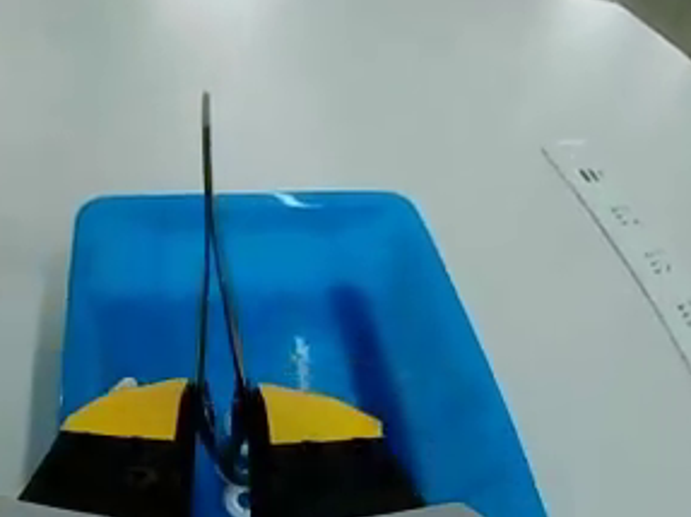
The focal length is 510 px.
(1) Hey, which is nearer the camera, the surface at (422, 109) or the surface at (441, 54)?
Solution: the surface at (422, 109)
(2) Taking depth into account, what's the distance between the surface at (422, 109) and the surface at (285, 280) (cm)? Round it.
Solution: about 20 cm
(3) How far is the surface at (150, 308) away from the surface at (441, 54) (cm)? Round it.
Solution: about 35 cm
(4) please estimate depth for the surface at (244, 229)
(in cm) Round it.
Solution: about 18 cm
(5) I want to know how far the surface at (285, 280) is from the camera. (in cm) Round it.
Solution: about 20 cm
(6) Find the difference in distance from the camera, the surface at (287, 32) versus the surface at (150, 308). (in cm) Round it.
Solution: about 20 cm
